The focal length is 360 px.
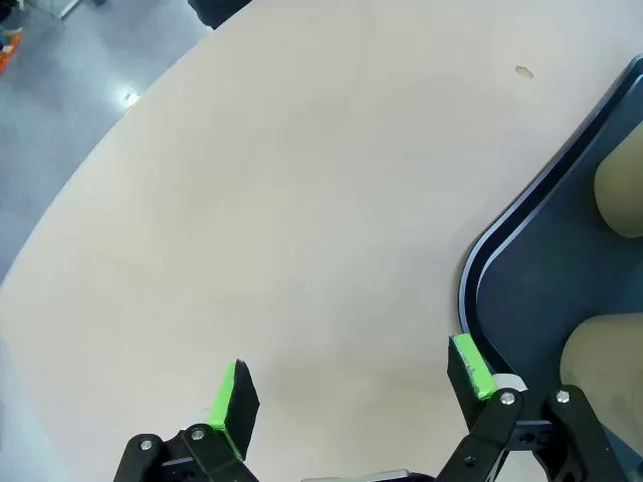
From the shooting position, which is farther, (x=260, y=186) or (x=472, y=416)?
(x=260, y=186)

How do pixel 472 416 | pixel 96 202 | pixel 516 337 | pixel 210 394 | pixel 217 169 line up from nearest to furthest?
pixel 472 416
pixel 516 337
pixel 210 394
pixel 217 169
pixel 96 202

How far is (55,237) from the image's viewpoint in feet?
1.018

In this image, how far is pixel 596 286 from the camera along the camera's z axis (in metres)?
0.207

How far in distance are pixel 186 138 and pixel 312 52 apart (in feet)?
0.425

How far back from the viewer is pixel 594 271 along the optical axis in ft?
0.685

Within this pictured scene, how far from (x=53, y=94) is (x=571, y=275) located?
2.254m

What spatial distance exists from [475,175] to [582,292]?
0.116m

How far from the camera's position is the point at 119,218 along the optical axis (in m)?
0.293

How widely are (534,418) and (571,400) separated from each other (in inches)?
0.45

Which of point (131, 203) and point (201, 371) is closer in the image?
point (201, 371)

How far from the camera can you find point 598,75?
8.84 inches

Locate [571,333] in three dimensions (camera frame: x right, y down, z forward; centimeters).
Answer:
(17.7, 6.3, 20.7)

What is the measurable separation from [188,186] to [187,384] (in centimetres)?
15.9

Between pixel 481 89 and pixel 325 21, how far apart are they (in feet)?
0.482

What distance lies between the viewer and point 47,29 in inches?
64.55

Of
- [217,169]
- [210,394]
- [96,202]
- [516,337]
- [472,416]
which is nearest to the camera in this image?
[472,416]

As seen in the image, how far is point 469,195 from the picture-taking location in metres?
0.237

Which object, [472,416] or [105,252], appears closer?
[472,416]

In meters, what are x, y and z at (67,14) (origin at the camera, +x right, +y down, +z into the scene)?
(-1.646, -1.505, 1.613)

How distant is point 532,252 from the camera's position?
22.1 centimetres

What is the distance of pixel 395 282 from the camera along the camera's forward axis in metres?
0.240

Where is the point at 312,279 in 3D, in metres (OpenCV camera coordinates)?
(-0.004, 0.025, 0.252)
